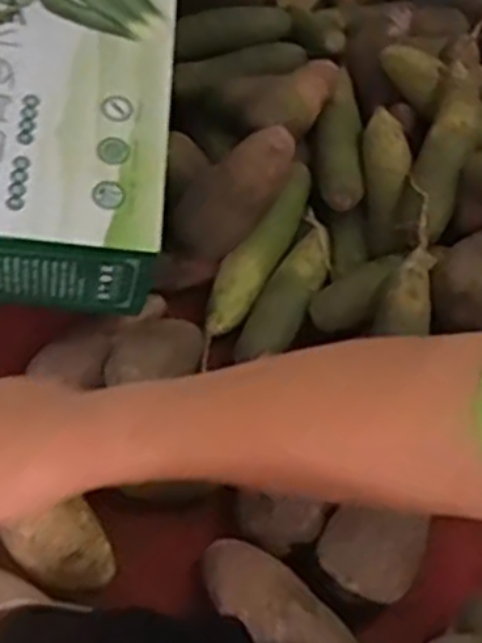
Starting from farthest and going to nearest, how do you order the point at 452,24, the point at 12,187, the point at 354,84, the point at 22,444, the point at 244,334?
the point at 452,24
the point at 354,84
the point at 244,334
the point at 12,187
the point at 22,444

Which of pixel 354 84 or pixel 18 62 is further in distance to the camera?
pixel 354 84

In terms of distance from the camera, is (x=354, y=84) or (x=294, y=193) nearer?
(x=294, y=193)

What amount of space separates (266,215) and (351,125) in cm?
17.8

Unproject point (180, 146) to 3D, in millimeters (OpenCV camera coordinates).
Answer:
(-67, -193, 935)

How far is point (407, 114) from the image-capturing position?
986 mm

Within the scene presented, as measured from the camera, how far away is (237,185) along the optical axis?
0.858 m

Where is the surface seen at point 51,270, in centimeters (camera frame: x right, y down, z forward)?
(-16.4, -4.5, 74.5)

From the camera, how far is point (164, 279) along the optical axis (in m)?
0.927

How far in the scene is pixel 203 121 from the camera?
1017 mm

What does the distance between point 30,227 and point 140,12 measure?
0.259 m

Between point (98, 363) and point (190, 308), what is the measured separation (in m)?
0.136

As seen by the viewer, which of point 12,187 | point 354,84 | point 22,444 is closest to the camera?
point 22,444

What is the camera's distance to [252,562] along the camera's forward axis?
729 millimetres

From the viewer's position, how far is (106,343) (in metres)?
0.855

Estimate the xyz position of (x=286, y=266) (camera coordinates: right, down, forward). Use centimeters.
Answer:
(4.8, -5.9, 91.5)

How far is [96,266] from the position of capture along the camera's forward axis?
2.429 feet

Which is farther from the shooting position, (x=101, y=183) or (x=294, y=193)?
(x=294, y=193)

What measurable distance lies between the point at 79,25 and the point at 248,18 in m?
0.354

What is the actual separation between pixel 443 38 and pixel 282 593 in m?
0.763

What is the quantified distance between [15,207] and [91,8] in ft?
0.759

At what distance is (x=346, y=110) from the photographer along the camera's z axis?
3.257 feet

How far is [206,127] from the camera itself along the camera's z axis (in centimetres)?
101.5
